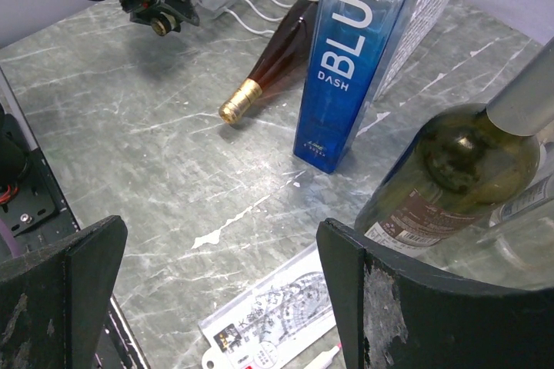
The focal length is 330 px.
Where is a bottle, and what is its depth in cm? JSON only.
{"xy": [466, 164], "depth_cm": 20.8}
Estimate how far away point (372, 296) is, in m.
0.090
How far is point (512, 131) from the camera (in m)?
0.183
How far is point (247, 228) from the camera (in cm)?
40.2
